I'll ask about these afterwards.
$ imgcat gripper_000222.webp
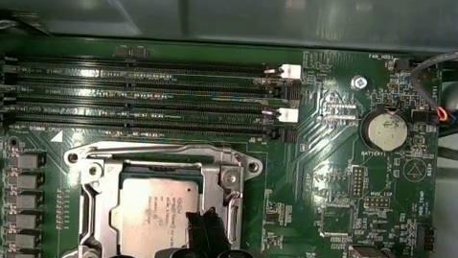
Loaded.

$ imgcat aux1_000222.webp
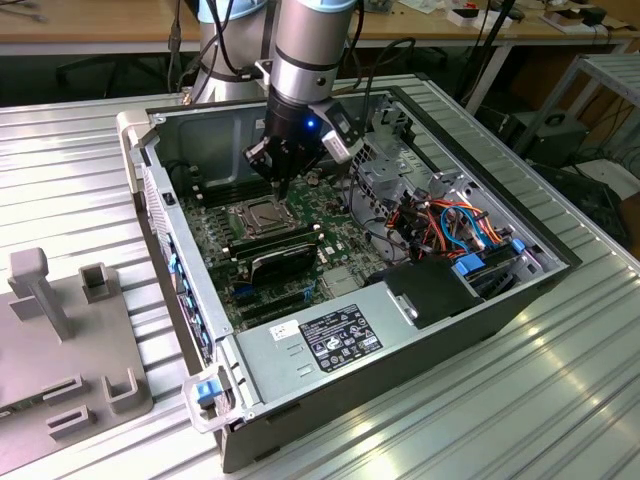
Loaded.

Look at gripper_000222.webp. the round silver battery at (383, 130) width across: 1 inch
